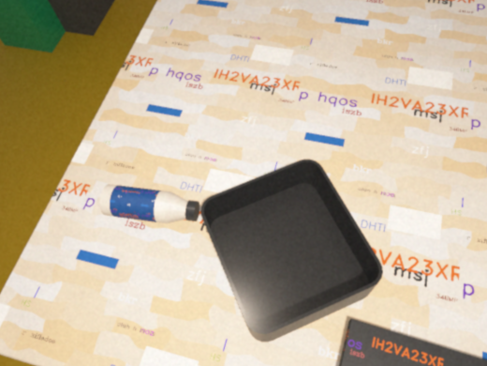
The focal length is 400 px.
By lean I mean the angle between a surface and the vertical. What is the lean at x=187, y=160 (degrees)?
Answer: 90°
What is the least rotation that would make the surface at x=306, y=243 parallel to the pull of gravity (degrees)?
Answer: 90°
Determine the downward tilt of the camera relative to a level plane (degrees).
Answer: 59°
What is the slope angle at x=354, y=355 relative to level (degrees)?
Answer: 0°
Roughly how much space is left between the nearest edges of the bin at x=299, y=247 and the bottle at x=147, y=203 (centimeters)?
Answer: 1.5 cm
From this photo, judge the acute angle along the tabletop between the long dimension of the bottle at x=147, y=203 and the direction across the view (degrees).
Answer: 10°
